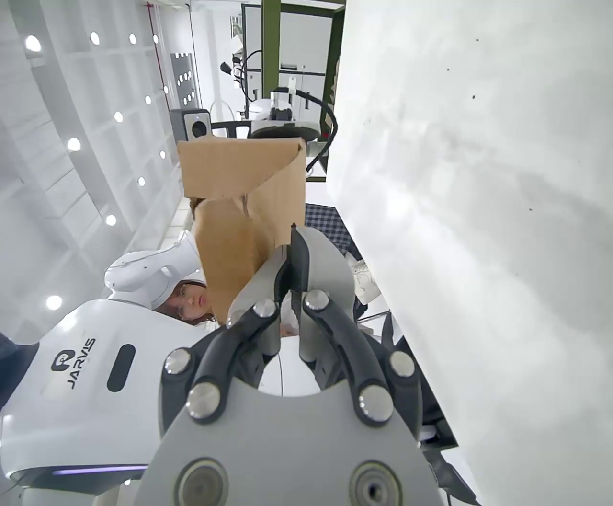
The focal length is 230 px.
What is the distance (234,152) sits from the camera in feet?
0.431

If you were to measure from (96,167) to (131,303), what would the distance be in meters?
4.920

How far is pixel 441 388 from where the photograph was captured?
292mm

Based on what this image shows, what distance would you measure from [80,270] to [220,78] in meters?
5.027

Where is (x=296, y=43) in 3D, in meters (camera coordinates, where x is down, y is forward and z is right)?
(-0.938, 1.018, -0.017)

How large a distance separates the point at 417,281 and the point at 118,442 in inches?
18.77

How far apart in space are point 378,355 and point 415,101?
337mm

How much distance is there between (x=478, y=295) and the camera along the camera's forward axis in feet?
0.750

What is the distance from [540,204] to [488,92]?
114mm

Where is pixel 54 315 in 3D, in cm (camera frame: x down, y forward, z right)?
(103.1, 315.2, -363.0)

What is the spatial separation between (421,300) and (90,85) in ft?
18.743

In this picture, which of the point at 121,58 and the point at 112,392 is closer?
the point at 112,392

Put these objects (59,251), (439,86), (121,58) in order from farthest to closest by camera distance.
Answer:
(121,58) > (59,251) > (439,86)

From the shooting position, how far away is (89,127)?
142.88 inches

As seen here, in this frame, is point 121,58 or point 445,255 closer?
point 445,255

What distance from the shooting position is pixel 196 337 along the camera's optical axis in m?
0.435

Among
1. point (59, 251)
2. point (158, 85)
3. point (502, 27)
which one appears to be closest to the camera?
point (502, 27)

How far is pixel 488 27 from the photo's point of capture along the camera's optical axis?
0.181 metres

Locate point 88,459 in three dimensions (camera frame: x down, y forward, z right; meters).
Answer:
(0.282, 0.265, -0.278)

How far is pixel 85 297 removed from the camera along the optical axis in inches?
143.85

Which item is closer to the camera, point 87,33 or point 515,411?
point 515,411

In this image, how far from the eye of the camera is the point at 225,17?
4.542 m

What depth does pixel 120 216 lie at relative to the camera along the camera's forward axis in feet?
14.353
